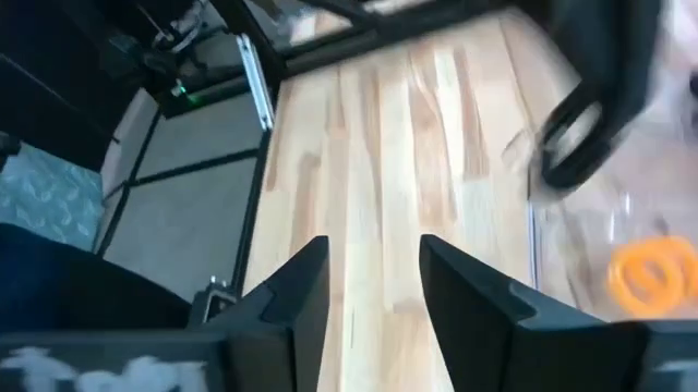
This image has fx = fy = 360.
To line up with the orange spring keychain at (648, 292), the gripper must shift right.
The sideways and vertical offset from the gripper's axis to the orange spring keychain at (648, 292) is 0.23 m right and 0.12 m down.
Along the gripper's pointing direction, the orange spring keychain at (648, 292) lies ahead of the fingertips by 0.14 m.
